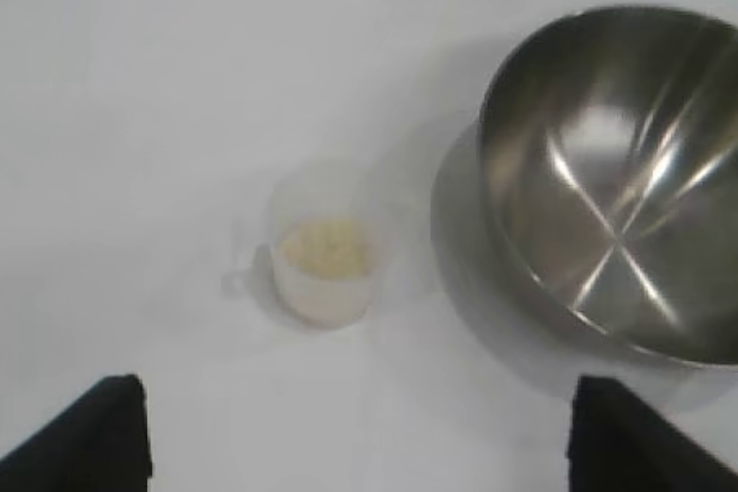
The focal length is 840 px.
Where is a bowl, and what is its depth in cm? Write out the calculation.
Position in the image: (681, 183)
Edge pixels: (677, 10), (677, 360)
Size in the image = 360 - 10 = 350 px
True size ~ 19.8 cm
Depth = focal length * true size / size in the image = 840 * 19.8 / 350 = 47.5 cm
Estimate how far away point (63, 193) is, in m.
0.49
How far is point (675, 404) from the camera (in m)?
0.47
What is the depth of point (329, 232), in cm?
49.9
